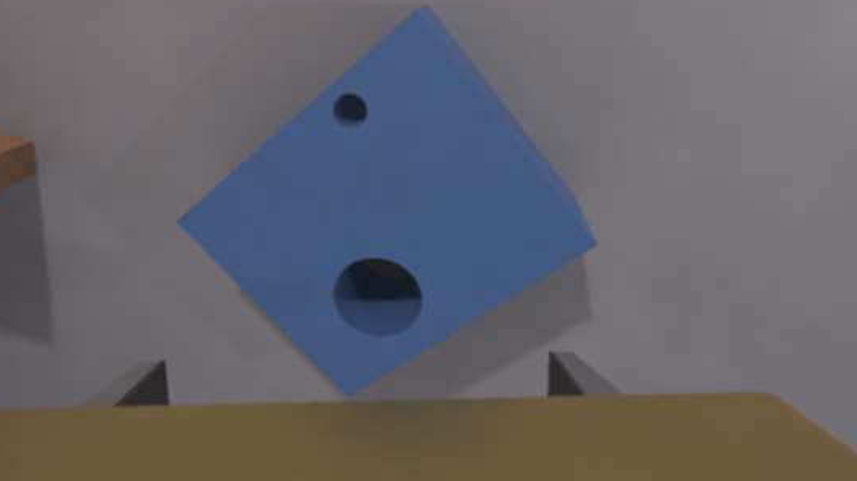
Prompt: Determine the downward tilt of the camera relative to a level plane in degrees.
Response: 65°.

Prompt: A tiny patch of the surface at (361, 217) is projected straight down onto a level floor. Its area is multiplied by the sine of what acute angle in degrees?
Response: 90°.

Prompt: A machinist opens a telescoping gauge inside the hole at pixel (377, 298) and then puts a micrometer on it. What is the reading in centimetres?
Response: 4 centimetres.

